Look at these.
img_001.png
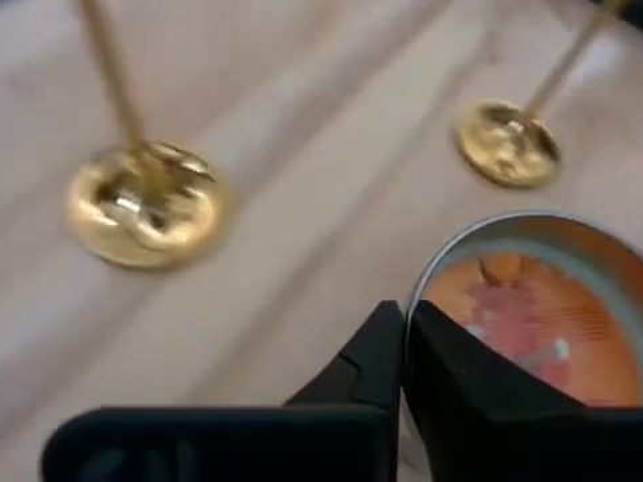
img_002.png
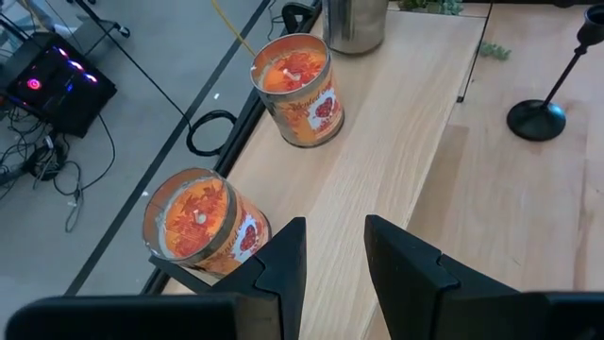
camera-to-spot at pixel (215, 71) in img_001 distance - 11 inches
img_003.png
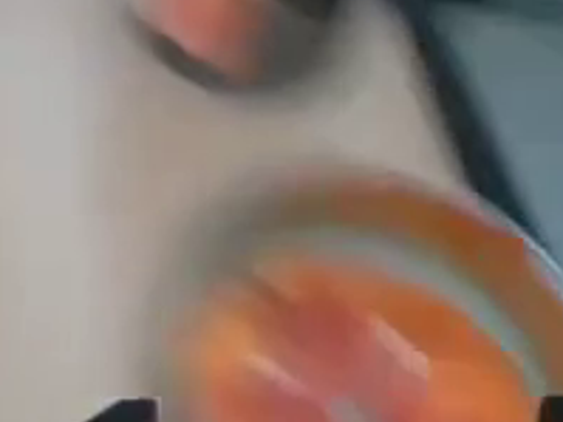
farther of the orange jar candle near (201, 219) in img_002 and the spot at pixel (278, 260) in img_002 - The orange jar candle near (201, 219) in img_002
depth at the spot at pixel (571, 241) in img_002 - 14 inches
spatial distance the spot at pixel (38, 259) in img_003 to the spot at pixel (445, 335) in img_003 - 12 inches
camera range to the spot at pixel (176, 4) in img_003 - 11 inches
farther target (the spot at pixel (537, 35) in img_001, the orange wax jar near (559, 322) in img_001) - The spot at pixel (537, 35) in img_001
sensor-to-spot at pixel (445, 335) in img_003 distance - 7 inches
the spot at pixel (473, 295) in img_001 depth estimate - 5 inches
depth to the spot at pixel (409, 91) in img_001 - 12 inches
